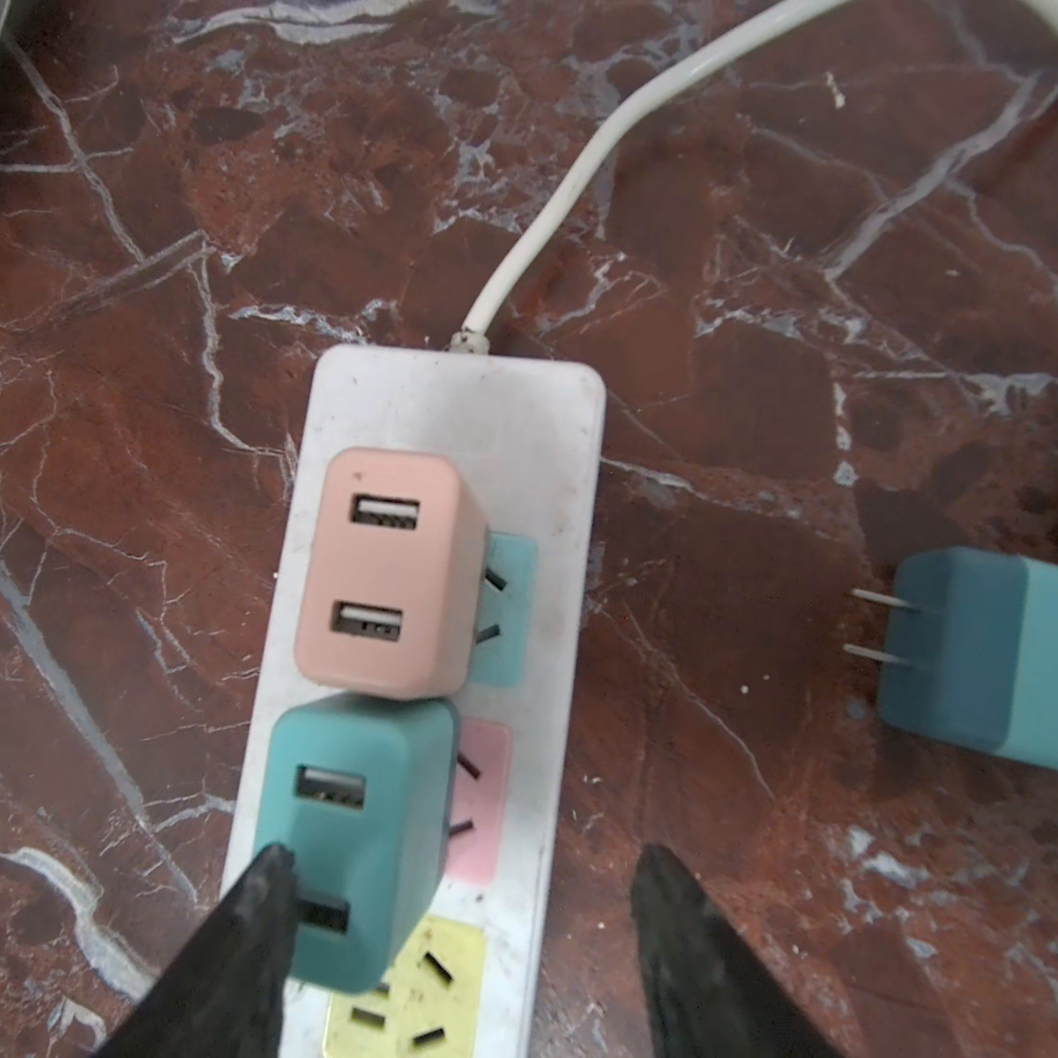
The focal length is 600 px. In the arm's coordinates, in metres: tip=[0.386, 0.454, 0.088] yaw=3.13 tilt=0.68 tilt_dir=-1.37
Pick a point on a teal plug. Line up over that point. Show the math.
Teal plug: at (359, 826)
Going straight down, the gripper lands at: (496, 808)
Offset right in the picture ≈ -0.017 m
Offset up in the picture ≈ 0.007 m (as if seen from straight overhead; perspective puts the point's pixel below the landing spot)
Picture right, in the arm's axes = (cos(yaw), sin(yaw)) = (cos(3.13), sin(3.13)) = (-1.000, 0.012)
Picture up, in the arm's axes = (-sin(yaw), cos(yaw)) = (-0.012, -1.000)
Move = offset right × picture right + offset up × picture up = -0.017 × (-1.000, 0.012) + 0.007 × (-0.012, -1.000) = (0.017, -0.007) m
New position = tip + move = (0.386, 0.454) + (0.017, -0.007) = (0.403, 0.447) m
Distance to move = √(0.017² + (-0.007)²) = 0.018 m
Lined up already (within 0.02 m)? 0.018 < 0.02, so yes
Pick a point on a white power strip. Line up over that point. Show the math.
White power strip: at (548, 438)
Going straight down, the gripper lands at: (496, 808)
Offset right in the picture ≈ 0.013 m
Offset up in the picture ≈ 0.083 m
Picture right, in the arm's axes = (cos(yaw), sin(yaw)) = (cos(3.13), sin(3.13)) = (-1.000, 0.012)
Picture up, in the arm's axes = (-sin(yaw), cos(yaw)) = (-0.012, -1.000)
Move = offset right × picture right + offset up × picture up = 0.013 × (-1.000, 0.012) + 0.083 × (-0.012, -1.000) = (-0.014, -0.083) m
New position = tip + move = (0.386, 0.454) + (-0.014, -0.083) = (0.372, 0.371) m
Distance to move = √((-0.014)² + (-0.083)²) = 0.084 m
Lined up already (within 0.02 m)? 0.084 ≥ 0.02, so no
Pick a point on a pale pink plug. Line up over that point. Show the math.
Pale pink plug: at (381, 570)
Going straight down, the gripper lands at: (496, 808)
Offset right in the picture ≈ -0.015 m
Offset up in the picture ≈ 0.046 m
Picture right, in the arm's axes = (cos(yaw), sin(yaw)) = (cos(3.13), sin(3.13)) = (-1.000, 0.012)
Picture up, in the arm's axes = (-sin(yaw), cos(yaw)) = (-0.012, -1.000)
Move = offset right × picture right + offset up × picture up = -0.015 × (-1.000, 0.012) + 0.046 × (-0.012, -1.000) = (0.014, -0.046) m
New position = tip + move = (0.386, 0.454) + (0.014, -0.046) = (0.400, 0.408) m
Distance to move = √(0.014² + (-0.046)²) = 0.048 m
Lined up already (within 0.02 m)? 0.048 ≥ 0.02, so no
